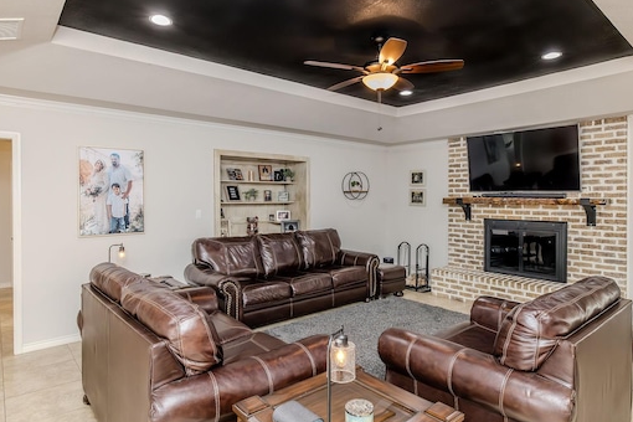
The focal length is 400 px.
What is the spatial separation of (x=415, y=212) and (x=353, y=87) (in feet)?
10.2

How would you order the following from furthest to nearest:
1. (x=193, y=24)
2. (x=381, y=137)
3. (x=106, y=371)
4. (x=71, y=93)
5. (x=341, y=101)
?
(x=381, y=137), (x=341, y=101), (x=71, y=93), (x=193, y=24), (x=106, y=371)

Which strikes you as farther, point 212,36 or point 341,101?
point 341,101

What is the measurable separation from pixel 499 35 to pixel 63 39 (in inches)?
134

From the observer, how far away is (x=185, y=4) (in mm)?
2635

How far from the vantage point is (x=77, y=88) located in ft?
12.2

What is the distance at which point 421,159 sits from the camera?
6.88m

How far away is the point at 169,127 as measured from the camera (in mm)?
4888

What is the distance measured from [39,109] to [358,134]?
4071 mm

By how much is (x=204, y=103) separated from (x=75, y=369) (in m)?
2.86

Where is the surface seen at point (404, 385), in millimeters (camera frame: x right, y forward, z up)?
(502, 2273, -995)

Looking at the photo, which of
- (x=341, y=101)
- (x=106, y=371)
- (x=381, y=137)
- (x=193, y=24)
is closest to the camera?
(x=106, y=371)

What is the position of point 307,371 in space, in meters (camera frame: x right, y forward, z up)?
(-0.05, 2.01, -0.81)

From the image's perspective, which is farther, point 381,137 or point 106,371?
point 381,137

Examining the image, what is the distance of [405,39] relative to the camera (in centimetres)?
321

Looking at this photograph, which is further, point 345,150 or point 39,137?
point 345,150

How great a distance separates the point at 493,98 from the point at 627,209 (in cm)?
208

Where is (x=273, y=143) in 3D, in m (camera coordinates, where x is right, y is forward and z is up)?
(-0.63, 5.88, 1.01)

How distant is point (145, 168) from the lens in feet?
15.5

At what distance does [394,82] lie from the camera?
123 inches

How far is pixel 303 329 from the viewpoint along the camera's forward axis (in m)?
4.43

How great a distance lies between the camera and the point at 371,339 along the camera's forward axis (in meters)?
4.05

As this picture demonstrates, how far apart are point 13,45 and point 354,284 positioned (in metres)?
4.24
